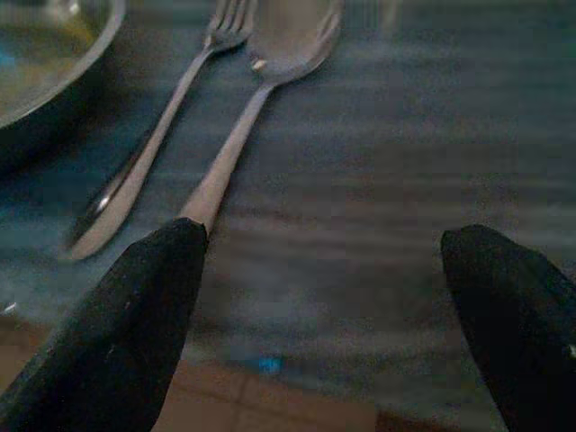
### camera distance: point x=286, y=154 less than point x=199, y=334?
No.

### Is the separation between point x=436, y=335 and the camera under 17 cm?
Yes.

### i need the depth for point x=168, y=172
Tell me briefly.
Point x=168, y=172 sits about 12.9 cm away.

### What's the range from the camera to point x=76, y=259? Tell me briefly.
Roughly 11.2 cm.

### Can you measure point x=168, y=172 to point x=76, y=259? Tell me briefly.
Approximately 4.1 cm.

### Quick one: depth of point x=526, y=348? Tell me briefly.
6.6 cm from the camera.

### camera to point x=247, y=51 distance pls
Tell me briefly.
Estimated at 16.3 cm.

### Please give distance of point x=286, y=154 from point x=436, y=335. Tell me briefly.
roughly 7.6 cm

